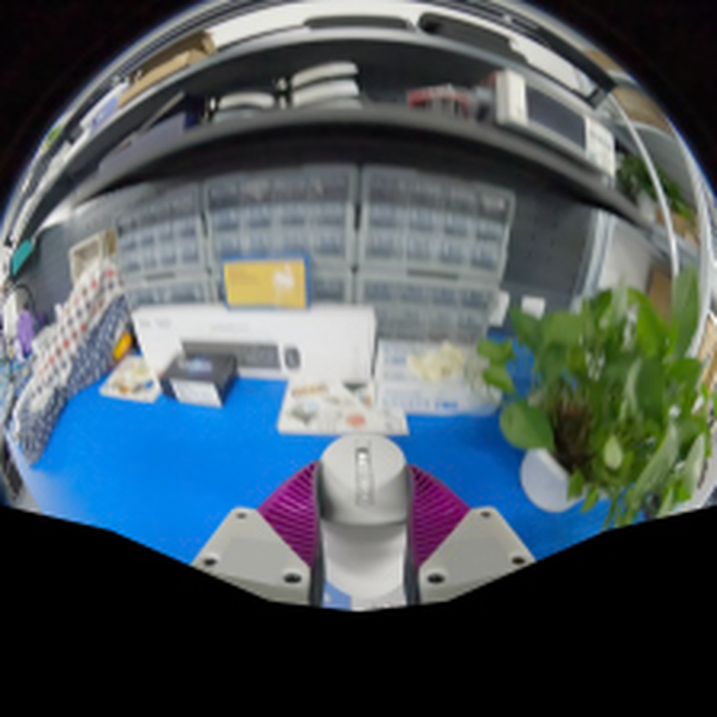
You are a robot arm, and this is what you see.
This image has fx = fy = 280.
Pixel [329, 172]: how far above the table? 0.371 metres.
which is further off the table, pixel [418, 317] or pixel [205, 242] Pixel [205, 242].
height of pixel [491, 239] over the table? 0.281 metres.
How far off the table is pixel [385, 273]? 0.193 metres.
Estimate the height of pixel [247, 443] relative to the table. 0.000 metres.
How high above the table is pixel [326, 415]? 0.000 metres.
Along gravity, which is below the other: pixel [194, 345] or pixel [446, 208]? Pixel [194, 345].
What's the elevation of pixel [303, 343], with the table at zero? 0.082 metres.
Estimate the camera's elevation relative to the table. 0.339 metres.
